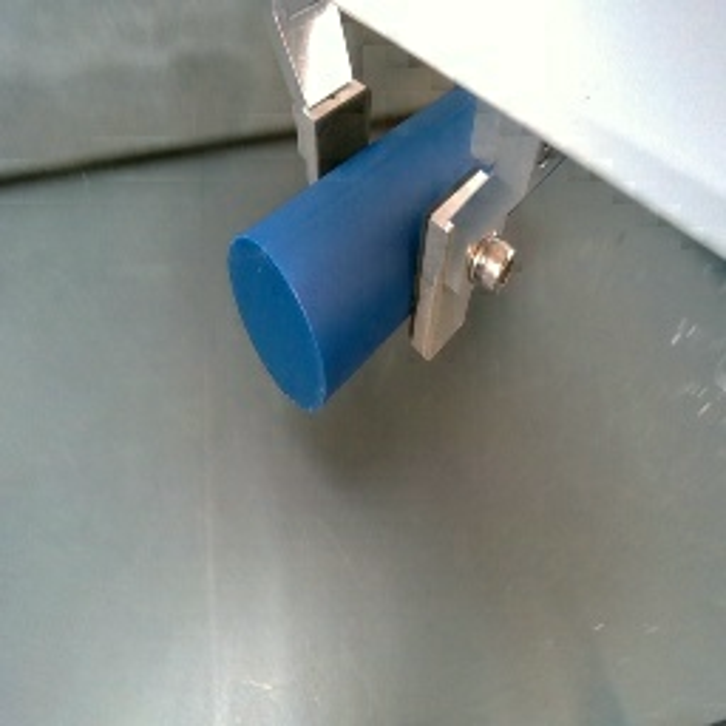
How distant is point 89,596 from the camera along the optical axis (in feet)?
0.46

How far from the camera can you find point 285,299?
11.1 cm

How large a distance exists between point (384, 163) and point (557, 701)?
0.13 m

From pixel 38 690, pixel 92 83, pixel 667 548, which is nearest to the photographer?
pixel 38 690

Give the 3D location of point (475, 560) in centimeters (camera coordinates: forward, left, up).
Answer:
(14.5, -4.0, -4.8)

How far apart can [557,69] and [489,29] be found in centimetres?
1.3

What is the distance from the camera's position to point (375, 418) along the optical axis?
6.76 inches

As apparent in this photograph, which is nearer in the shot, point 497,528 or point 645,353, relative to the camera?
point 497,528

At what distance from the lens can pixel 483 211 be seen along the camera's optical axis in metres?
0.11

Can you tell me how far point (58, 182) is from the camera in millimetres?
245

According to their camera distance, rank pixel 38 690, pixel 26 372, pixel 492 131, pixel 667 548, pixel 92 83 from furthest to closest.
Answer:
1. pixel 92 83
2. pixel 26 372
3. pixel 667 548
4. pixel 38 690
5. pixel 492 131

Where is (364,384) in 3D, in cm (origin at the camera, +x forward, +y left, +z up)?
(17.9, -0.4, -0.5)

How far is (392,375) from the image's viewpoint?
0.595 feet

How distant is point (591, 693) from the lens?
12.7 cm

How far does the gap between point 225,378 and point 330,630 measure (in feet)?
0.28

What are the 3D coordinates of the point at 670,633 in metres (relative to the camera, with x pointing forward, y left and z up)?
(0.135, -0.097, -0.061)

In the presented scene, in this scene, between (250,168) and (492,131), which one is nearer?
(492,131)

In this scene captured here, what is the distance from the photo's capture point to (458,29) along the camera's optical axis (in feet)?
0.25

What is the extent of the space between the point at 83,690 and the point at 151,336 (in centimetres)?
10.3

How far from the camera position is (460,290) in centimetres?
11.9

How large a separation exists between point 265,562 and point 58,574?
0.07 metres

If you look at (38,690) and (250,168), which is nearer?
(38,690)

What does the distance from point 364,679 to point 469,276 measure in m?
0.09
